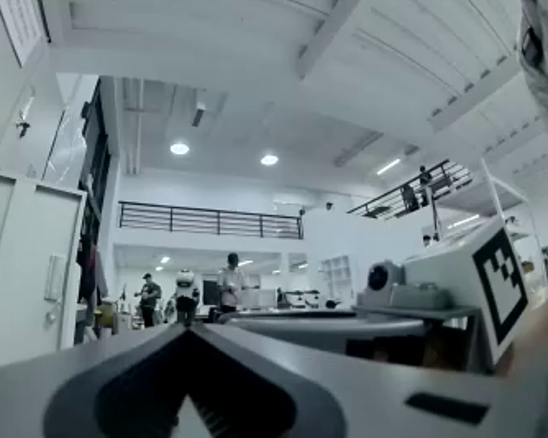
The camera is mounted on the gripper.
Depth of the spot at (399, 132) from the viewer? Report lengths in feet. 8.5 feet
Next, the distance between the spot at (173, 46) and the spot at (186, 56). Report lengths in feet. 0.5 feet
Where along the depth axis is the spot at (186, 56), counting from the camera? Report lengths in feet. 4.9 feet
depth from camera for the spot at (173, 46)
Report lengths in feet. 4.8 feet
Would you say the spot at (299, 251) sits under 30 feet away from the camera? Yes
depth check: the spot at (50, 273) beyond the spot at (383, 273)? Yes
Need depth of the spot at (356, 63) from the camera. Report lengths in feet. 6.3 feet
